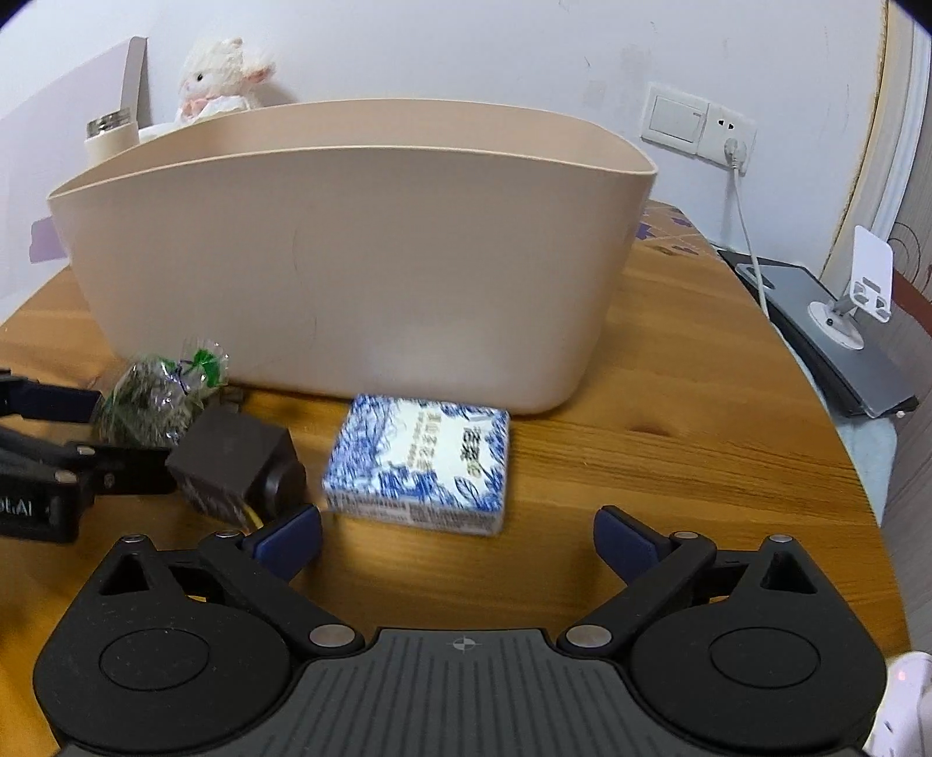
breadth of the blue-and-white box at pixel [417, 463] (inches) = 2.6
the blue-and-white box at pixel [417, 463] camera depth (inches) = 6.0
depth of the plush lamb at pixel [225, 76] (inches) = 14.6
